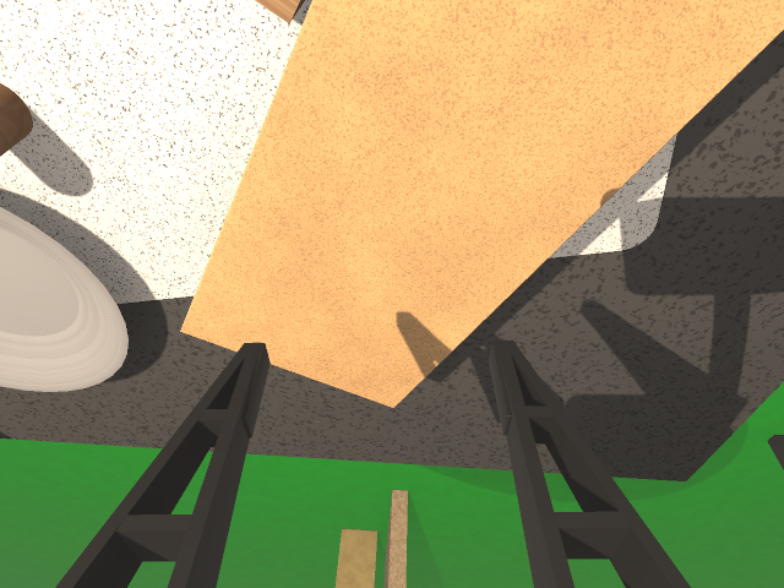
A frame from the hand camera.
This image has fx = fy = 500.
Input: Horizontal alignment with the box located at (446, 167) requires moving which way, left or right?
[a] right
[b] left
Output: [a]
Input: aim check on the spot at (414, 348), tolerance 4 centimeters
[a] No
[b] Yes
Output: [a]
Input: Which way, and how far, should the hand shift sideways to be centered on the spot at (288, 143)?
[a] left 3.4 centimeters
[b] right 3.4 centimeters
Output: [a]
